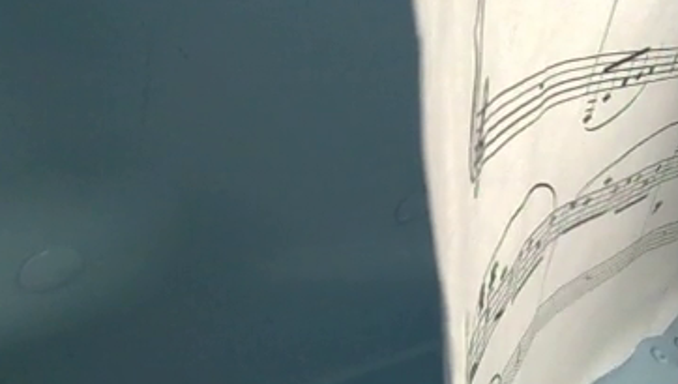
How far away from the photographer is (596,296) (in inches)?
6.67

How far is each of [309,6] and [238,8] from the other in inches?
0.82

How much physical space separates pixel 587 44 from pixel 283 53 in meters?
0.116

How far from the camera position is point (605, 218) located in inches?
5.98

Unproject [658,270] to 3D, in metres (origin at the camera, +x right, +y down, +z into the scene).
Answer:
(0.079, 0.020, 0.193)

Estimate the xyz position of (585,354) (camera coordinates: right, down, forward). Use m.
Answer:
(0.058, 0.038, 0.185)

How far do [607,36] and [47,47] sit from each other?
120 millimetres

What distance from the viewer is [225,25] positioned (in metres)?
0.206

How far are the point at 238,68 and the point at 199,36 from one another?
0.050 ft

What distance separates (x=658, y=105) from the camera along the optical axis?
14.5 cm

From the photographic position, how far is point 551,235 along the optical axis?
0.135 m

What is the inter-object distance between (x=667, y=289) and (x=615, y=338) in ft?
0.085

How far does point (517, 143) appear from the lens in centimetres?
11.3

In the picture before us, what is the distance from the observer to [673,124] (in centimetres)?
15.5

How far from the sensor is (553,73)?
11.5 cm

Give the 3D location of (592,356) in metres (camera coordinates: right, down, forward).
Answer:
(0.062, 0.040, 0.191)

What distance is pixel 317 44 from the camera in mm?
225
